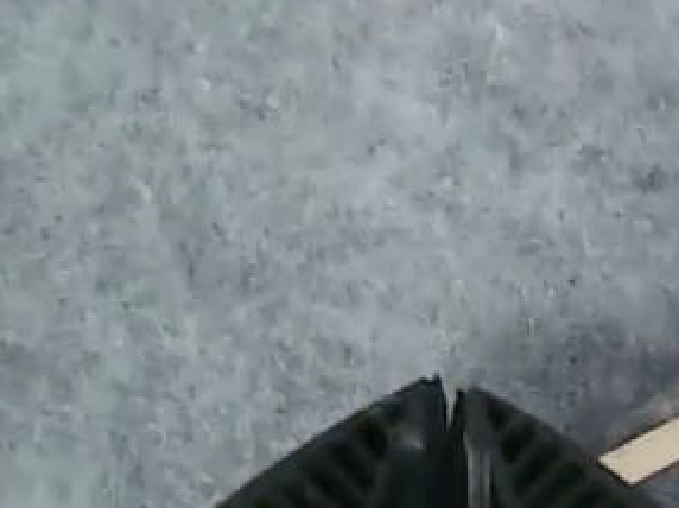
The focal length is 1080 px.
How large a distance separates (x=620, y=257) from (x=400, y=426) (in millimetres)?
61

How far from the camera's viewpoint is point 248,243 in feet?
0.544

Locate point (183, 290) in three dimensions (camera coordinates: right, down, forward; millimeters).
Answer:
(-23, 5, 164)

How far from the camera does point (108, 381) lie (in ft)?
0.529

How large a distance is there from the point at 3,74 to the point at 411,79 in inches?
2.42

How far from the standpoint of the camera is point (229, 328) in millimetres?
163

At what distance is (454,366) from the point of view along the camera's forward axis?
0.162 meters

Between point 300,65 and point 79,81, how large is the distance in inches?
1.30

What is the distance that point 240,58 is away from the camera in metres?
0.172

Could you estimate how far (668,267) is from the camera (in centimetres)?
16.5

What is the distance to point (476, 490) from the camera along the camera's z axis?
4.57 inches

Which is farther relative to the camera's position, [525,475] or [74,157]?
[74,157]

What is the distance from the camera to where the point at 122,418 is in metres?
0.160

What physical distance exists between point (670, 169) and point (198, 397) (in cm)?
8.1

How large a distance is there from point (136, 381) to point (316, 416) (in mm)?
26

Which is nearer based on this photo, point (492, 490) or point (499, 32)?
point (492, 490)

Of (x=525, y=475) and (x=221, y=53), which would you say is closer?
(x=525, y=475)

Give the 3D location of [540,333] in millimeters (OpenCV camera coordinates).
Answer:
(30, 12, 163)

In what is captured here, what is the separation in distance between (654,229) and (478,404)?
57 mm

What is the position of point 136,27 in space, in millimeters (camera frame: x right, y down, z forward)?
(-31, -35, 173)

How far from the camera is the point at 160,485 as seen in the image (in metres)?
0.158
